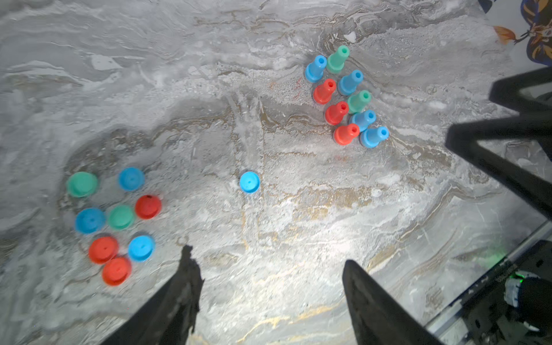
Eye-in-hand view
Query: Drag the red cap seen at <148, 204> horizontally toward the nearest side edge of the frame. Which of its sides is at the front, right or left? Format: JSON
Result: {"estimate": "left"}
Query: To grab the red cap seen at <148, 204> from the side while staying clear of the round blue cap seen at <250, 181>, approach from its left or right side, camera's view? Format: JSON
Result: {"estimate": "left"}
